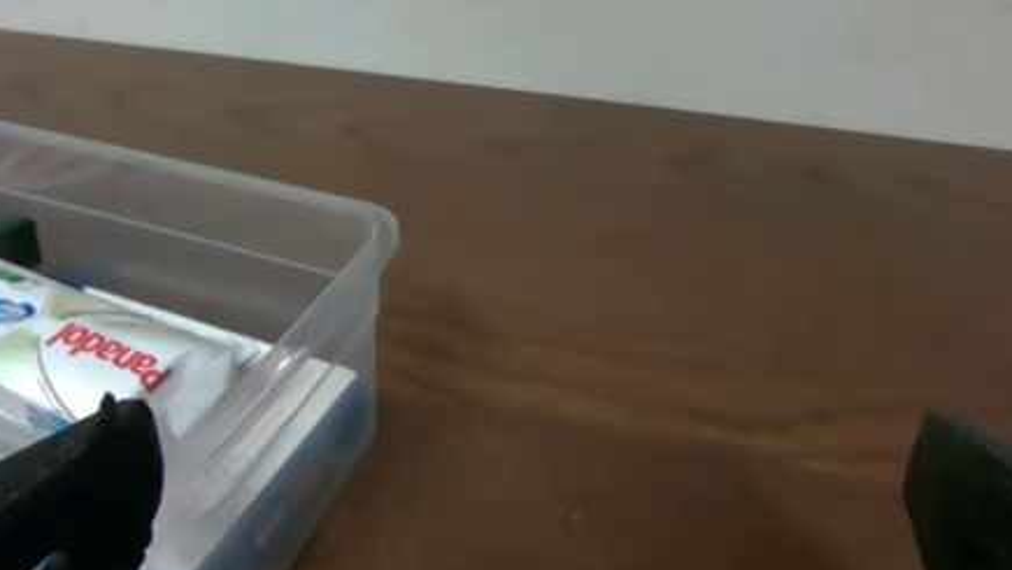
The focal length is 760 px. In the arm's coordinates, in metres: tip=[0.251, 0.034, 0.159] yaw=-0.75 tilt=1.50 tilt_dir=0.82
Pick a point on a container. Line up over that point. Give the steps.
Container: at (247, 252)
Spot straight below the gripper: below the picture
Error right in the picture ≈ -0.122 m
Error up in the picture ≈ 0.197 m
Picture right, in the arm's axes = (cos(yaw), sin(yaw)) = (cos(-0.75), sin(-0.75)) = (0.732, -0.682)
Picture up, in the arm's axes = (-sin(yaw), cos(yaw)) = (0.682, 0.732)
Move = error right × picture right + error up × picture up = -0.122 × (0.732, -0.682) + 0.197 × (0.682, 0.732) = (0.045, 0.227) m
Target = tip + move = (0.251, 0.034) + (0.045, 0.227) = (0.296, 0.261) m
Distance to move = √(0.045² + 0.227²) = 0.231 m
Lined up already (within 0.02 m)? 0.231 ≥ 0.02, so no
